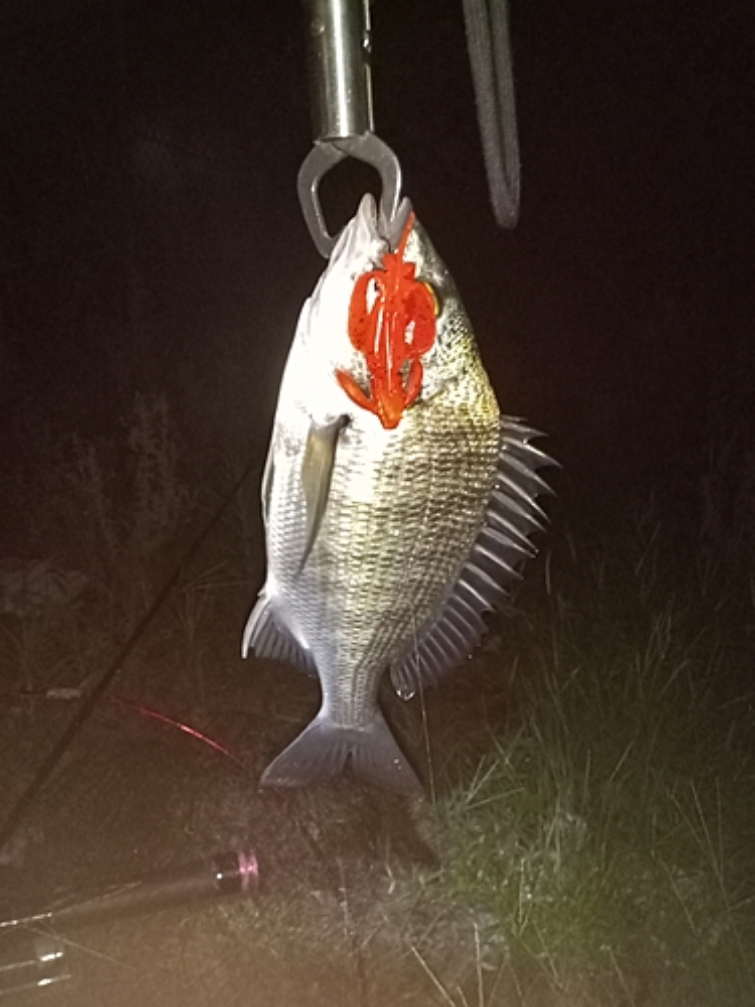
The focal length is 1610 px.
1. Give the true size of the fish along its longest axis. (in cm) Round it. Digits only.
25
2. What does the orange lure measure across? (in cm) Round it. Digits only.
3
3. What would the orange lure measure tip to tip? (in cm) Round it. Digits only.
8
